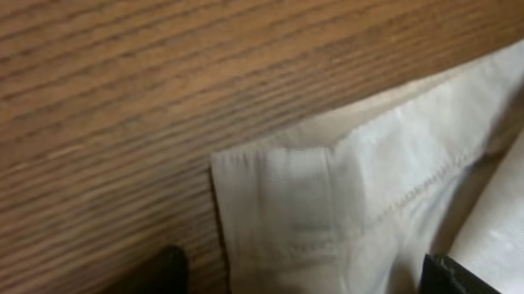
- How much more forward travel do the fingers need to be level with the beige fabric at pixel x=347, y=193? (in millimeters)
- 26 millimeters
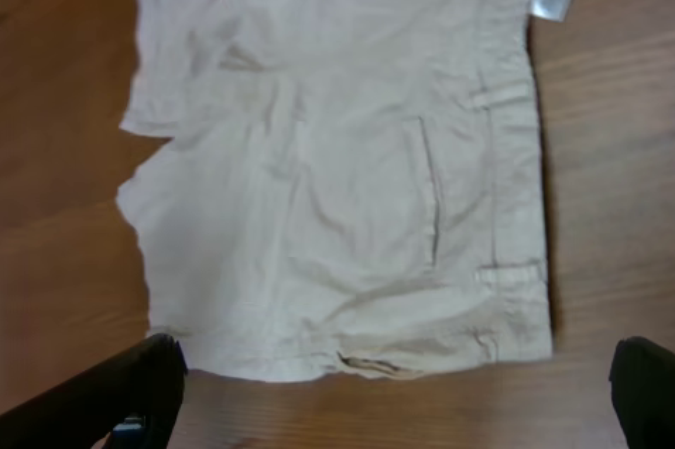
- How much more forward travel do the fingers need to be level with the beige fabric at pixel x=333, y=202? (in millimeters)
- 346 millimeters
